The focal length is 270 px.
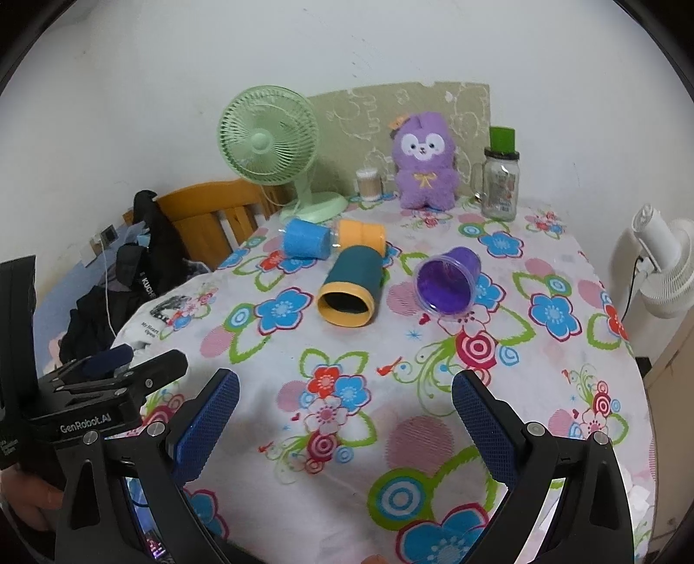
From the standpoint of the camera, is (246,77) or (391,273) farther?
(246,77)

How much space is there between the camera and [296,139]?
16.92 inches

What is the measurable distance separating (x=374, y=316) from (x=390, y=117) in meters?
0.487

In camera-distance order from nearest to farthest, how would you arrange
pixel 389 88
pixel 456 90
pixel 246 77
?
pixel 456 90 < pixel 389 88 < pixel 246 77

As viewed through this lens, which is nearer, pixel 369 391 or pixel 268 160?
pixel 369 391

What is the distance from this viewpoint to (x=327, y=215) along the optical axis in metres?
0.587

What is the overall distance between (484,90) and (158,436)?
70.3 centimetres

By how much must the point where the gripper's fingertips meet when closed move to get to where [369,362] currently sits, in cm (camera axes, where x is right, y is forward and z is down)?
(2.5, 14.8, 3.3)

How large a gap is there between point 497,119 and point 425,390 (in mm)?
592

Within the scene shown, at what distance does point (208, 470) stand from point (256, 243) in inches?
18.53

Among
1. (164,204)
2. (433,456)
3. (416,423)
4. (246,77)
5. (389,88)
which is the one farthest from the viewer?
(164,204)

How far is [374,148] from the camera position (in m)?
0.582

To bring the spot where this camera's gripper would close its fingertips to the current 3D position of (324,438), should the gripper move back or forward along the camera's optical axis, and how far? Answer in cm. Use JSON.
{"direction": "forward", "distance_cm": 9.1}

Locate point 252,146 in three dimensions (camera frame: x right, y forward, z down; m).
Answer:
(-0.178, 0.432, -0.287)

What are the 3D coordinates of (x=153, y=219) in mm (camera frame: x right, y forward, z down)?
(-713, 774, -286)

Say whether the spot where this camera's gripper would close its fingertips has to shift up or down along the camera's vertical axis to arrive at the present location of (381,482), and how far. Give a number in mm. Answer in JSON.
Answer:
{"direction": "down", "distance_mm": 116}

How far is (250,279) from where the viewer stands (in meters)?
0.455

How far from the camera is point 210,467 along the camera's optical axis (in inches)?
7.99

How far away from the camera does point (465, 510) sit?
0.142m

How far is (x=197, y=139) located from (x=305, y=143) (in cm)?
51.6

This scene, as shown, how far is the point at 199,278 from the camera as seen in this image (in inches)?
29.66

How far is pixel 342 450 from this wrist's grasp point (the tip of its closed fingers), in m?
0.127

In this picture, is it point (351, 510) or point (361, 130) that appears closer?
point (351, 510)

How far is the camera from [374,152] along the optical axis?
58.8 cm

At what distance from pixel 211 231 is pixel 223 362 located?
745 mm

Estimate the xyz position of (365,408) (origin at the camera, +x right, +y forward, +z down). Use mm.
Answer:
(19, 238, 105)

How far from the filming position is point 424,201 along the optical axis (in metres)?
0.529
